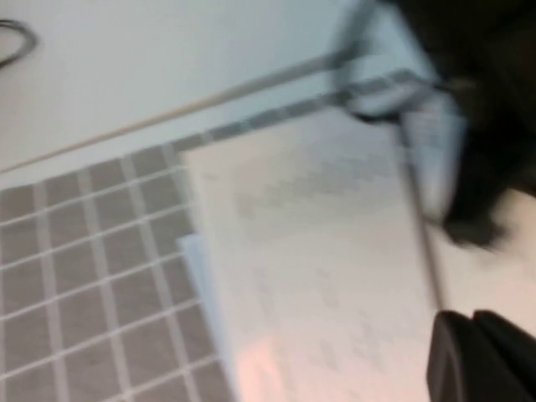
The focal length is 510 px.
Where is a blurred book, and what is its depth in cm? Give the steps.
Location: (318, 252)
Endpoints: (213, 290), (420, 246)
Span in pixels = √((420 − 213)² + (290 − 246)²) = 212 px
Physical span ≈ 14.9 cm
Distance = focal length × physical span ÷ span in pixels = 510 × 14.9 ÷ 212 = 35.8 cm
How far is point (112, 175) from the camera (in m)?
0.455
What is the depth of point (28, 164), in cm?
47.3
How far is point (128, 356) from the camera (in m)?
0.343
